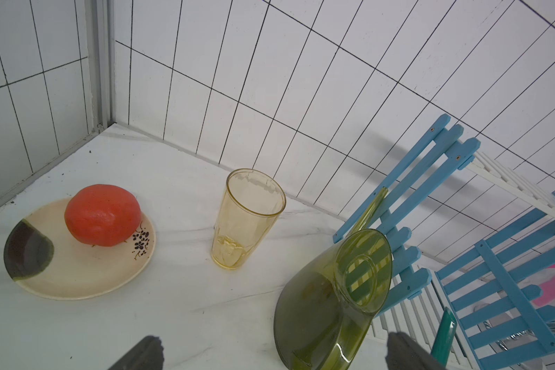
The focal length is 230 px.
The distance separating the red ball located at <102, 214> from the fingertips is 0.270 metres.
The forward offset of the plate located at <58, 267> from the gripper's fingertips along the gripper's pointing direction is 0.156 metres.
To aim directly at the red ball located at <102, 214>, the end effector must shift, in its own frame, down.
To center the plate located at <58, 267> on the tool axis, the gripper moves 0.243 metres left and 0.096 metres down.
